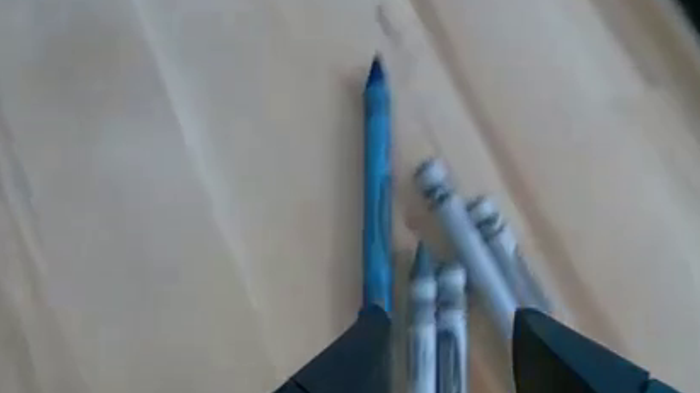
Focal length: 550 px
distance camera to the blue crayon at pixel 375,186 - 17.1 cm.
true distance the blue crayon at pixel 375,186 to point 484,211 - 3.4 cm.
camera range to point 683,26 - 20.0 cm.
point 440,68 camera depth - 19.1 cm.
